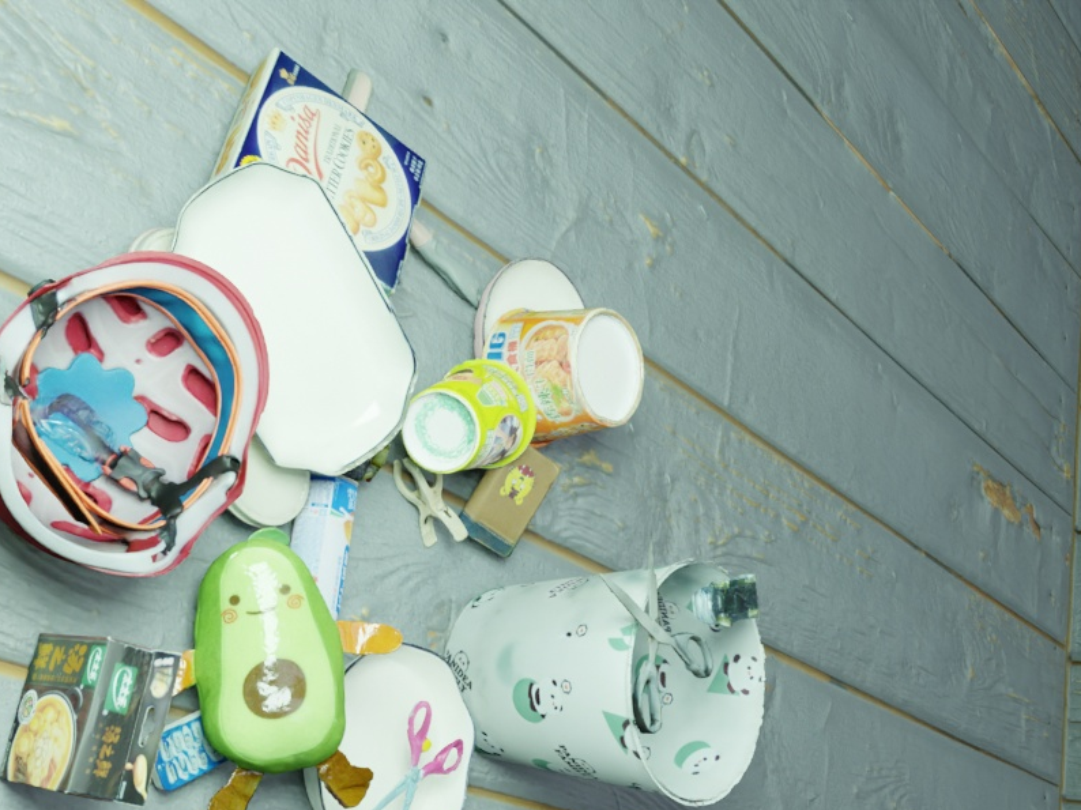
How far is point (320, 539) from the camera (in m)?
1.10
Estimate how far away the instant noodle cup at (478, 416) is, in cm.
120.8
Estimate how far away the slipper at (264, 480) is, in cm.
105.9
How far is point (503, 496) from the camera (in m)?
1.29
